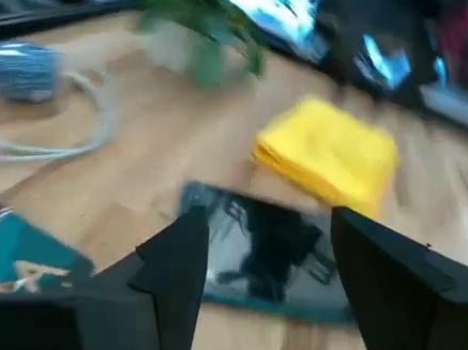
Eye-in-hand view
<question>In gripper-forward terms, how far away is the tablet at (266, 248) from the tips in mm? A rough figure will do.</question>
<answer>153 mm ahead.</answer>
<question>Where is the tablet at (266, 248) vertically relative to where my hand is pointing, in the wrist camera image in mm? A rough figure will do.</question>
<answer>A correction of 110 mm down.</answer>
